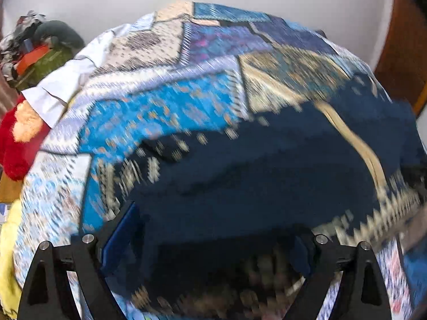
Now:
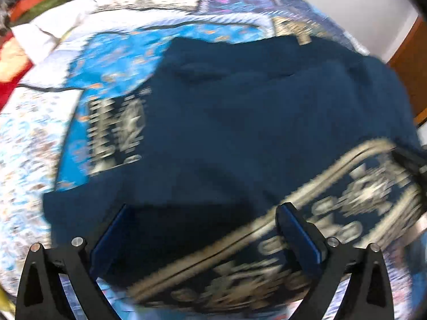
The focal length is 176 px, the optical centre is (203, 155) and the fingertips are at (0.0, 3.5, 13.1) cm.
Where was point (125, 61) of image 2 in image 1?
[121, 127]
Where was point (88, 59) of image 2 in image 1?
[92, 127]
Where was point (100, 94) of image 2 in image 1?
[106, 157]
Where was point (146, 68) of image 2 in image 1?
[138, 133]
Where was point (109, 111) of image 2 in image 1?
[114, 170]
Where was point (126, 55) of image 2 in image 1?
[122, 121]
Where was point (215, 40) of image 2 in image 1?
[190, 95]
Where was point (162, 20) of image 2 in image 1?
[147, 81]
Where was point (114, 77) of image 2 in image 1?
[115, 141]
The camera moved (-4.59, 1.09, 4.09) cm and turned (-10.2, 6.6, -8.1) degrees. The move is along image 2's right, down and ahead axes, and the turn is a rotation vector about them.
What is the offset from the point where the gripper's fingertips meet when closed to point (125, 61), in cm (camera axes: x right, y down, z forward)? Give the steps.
Same point in image 1: (121, 127)
Lens distortion: too large to triangulate
Depth ~ 17.5 cm
Right of the camera ~ -9.5 cm
Down from the camera ~ -11.3 cm
From the fingertips = (right, down, depth) - fingertips = (-9.5, -11.3, 17.5) - (0.0, 3.5, 13.1) = (-9.5, -14.8, 4.4) cm
Between the fingers? no
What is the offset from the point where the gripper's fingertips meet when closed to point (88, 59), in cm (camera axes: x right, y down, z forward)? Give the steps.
Same point in image 1: (92, 127)
Lens distortion: too large to triangulate
Depth ~ 16.3 cm
Right of the camera ~ -14.6 cm
Down from the camera ~ -12.1 cm
From the fingertips = (right, down, depth) - fingertips = (-14.6, -12.1, 16.3) - (0.0, 3.5, 13.1) = (-14.6, -15.6, 3.2) cm
Between the fingers? no
